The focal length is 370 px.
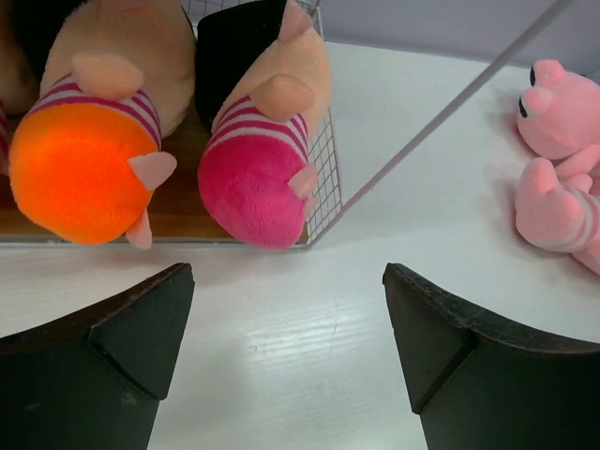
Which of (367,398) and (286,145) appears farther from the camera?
(367,398)

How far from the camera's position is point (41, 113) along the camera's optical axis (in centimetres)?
16.5

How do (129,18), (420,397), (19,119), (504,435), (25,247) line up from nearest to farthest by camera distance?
(504,435)
(420,397)
(129,18)
(19,119)
(25,247)

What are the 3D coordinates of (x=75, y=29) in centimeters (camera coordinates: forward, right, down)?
(18.1, -11.3, -10.0)

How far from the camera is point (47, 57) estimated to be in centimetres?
20.8

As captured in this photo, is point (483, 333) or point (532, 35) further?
point (532, 35)

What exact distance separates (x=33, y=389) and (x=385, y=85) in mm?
440

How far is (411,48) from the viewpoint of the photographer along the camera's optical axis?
477mm

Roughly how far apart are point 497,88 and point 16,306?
58.6 centimetres

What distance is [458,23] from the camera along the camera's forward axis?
453mm

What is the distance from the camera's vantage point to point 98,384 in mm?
82

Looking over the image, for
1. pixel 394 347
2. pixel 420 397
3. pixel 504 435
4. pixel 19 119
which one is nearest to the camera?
pixel 504 435

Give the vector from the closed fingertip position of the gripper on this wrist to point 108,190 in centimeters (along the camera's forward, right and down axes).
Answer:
(2.5, -8.7, -3.5)

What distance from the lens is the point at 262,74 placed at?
0.22 metres

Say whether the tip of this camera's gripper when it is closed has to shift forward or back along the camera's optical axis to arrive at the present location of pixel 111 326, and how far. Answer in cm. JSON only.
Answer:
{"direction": "back", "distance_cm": 6.2}

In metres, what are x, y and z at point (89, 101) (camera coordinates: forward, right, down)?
(0.170, -0.100, -0.060)

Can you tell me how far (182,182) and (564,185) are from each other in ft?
1.32

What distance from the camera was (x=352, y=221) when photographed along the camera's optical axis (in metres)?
0.34

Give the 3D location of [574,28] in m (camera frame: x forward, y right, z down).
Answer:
(0.507, 0.378, -0.281)

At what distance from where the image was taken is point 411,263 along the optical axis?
34.5 centimetres

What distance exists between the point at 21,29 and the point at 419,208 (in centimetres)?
33.8

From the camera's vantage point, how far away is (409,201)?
0.37 m

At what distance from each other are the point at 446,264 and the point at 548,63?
0.30 meters

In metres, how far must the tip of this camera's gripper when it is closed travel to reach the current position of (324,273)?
0.16

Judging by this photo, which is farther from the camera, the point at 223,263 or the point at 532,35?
the point at 223,263

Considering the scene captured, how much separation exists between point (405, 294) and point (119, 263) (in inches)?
8.42

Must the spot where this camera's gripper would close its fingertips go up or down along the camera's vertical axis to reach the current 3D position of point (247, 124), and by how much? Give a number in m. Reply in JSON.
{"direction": "up", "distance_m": 0.075}
